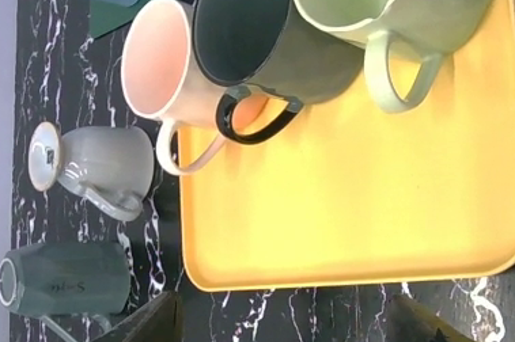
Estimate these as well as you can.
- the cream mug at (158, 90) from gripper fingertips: 32 centimetres
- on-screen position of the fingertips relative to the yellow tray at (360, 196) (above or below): below
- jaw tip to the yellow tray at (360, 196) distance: 23 centimetres
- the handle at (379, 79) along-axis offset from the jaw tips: 15 centimetres
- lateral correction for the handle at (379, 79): 5 centimetres right
